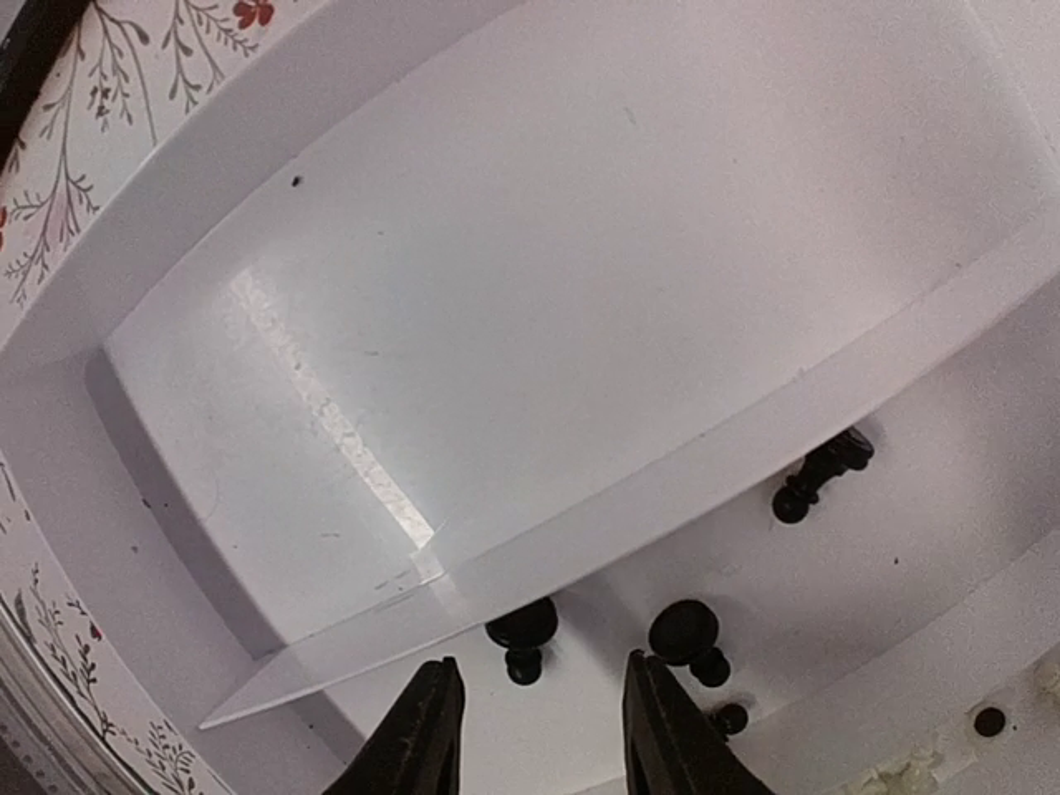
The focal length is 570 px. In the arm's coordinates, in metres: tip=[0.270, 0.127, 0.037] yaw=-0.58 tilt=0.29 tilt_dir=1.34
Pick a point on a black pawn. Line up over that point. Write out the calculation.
Black pawn: pixel (524, 630)
Where the gripper would land: (549, 618)
Error right in the image ≈ -0.006 m
Error up in the image ≈ -0.002 m
Image right, in the arm's axes = (cos(yaw), sin(yaw)) = (cos(-0.58), sin(-0.58)) = (0.836, -0.548)
Image up, in the arm's axes = (-sin(yaw), cos(yaw)) = (0.548, 0.836)
Move = error right · image right + error up · image up = -0.006 · (0.836, -0.548) + (-0.002) · (0.548, 0.836) = (-0.006, 0.002) m
Target = tip + move = (0.270, 0.127) + (-0.006, 0.002) = (0.264, 0.129) m
Length of the move = √((-0.006)² + 0.002²) = 0.006 m
Lined up before moving (within 0.02 m)? 0.006 < 0.02, so yes
